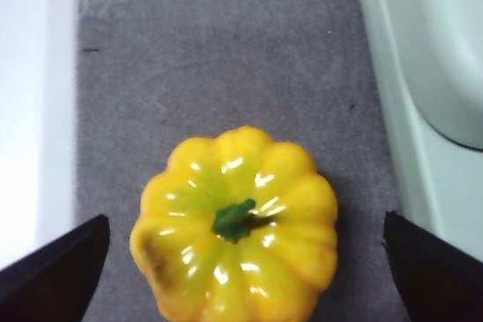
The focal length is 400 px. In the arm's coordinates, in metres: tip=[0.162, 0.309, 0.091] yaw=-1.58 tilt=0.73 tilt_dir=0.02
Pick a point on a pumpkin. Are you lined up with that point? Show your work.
Pumpkin: at (235, 230)
Spot straight below the gripper: (249, 231)
Gap right in the picture ≈ -0.005 m
Gap up in the picture ≈ 0.000 m
Picture right, in the arm's axes = (cos(yaw), sin(yaw)) = (cos(-1.58), sin(-1.58)) = (-0.009, -1.000)
Picture up, in the arm's axes = (-sin(yaw), cos(yaw)) = (1.000, -0.009)
Move = gap right × picture right + gap up × picture up = -0.005 × (-0.009, -1.000) + 0.000 × (1.000, -0.009) = (0.000, 0.005) m
Target = tip + move = (0.162, 0.309) + (0.000, 0.005) = (0.162, 0.314) m
Distance to move = √(0.000² + 0.005²) = 0.005 m
Lined up (within 0.02 m)? 0.005 < 0.02, so yes
